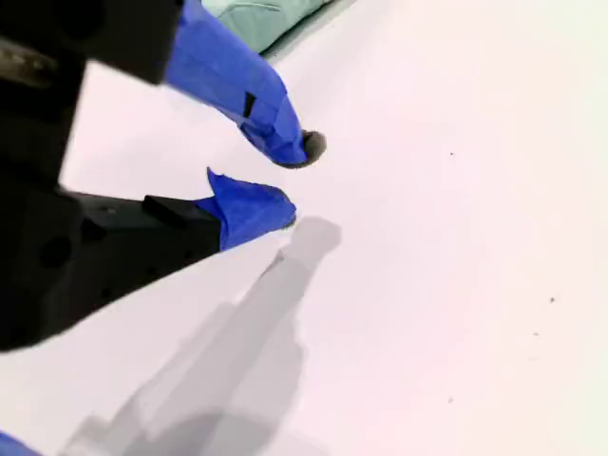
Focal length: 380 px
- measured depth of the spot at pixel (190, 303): 14.9 cm
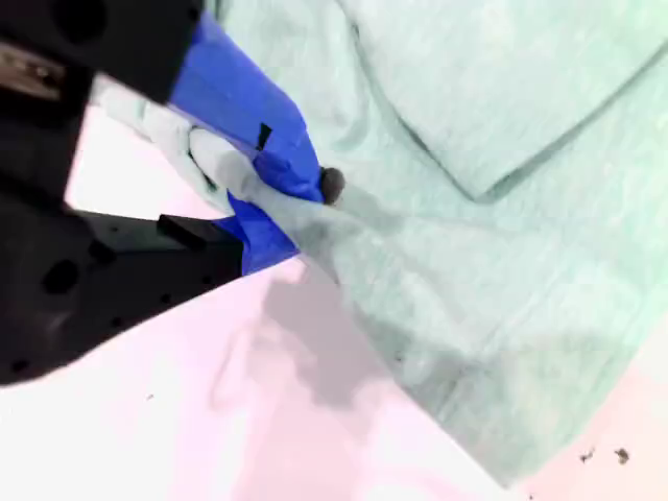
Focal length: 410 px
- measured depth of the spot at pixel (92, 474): 20.0 cm
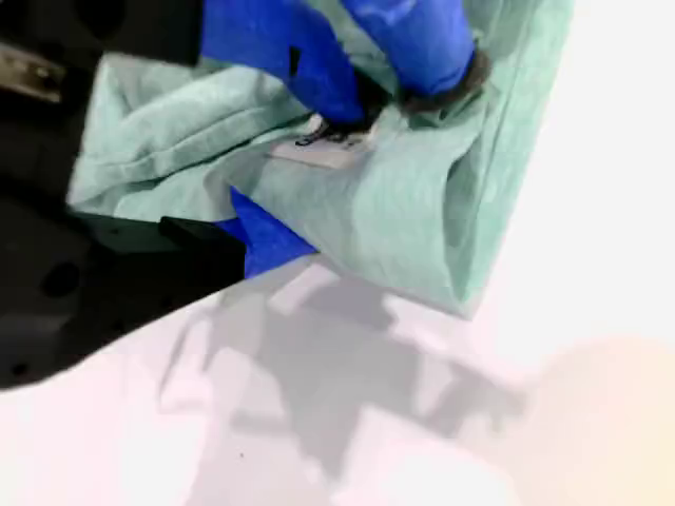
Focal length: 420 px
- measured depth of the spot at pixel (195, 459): 13.5 cm
